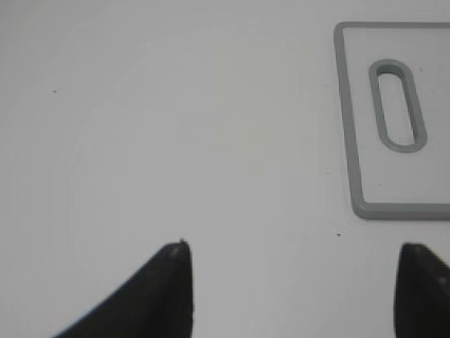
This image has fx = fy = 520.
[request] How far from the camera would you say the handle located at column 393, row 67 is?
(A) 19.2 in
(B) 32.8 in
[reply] (A)
